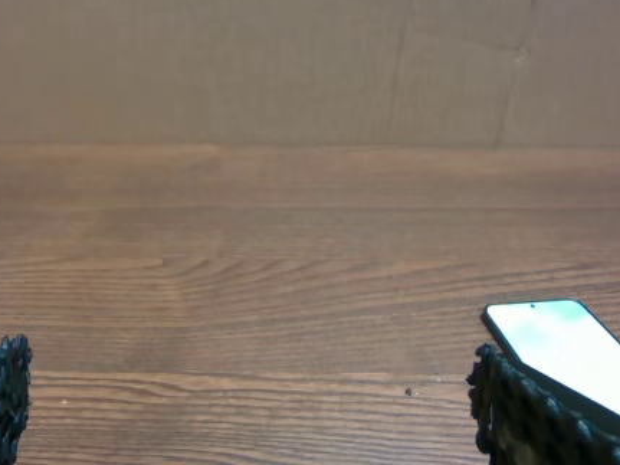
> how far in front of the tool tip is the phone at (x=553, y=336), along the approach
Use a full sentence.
The axial distance from the jaws to the phone at (x=553, y=336) is 6.8 in.
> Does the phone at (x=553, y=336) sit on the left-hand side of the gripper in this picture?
Nope
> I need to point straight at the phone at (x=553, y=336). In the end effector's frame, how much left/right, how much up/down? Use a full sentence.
To center the phone at (x=553, y=336) on the tool axis, the gripper moves 8.0 in to the right and 5.7 in down.
